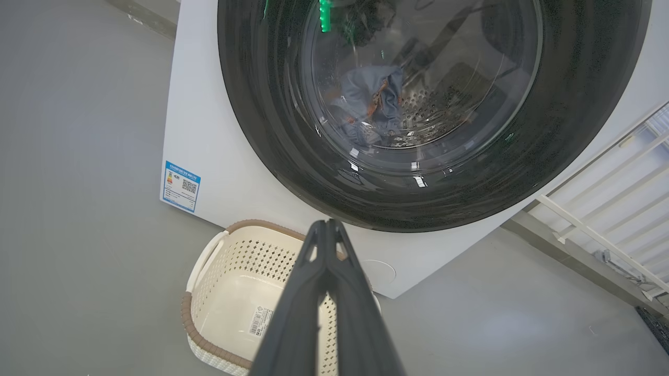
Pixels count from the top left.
Input: What's the depth to the point at (71,359)?
Output: approx. 0.298 m
Input: Report the depth value at the point at (89,149).
Output: approx. 0.489 m
Input: how far away is the clothes at pixel (374,106) from the point at (71,359)
Output: approx. 0.546 m
Input: Please tell me the depth of the point at (360,194) as seen from the camera.
Output: approx. 0.380 m
Input: depth from camera for the clothes at pixel (374,106)
Output: approx. 0.423 m
Input: Given the point at (421,226) and the point at (420,334), return the one farther from the camera.
Output: the point at (420,334)
Input: What distance separates the point at (76,147) from the camera?
Output: approx. 0.477 m
Input: From where this photo was taken, how far away is the point at (60,174)?
Output: approx. 0.433 m
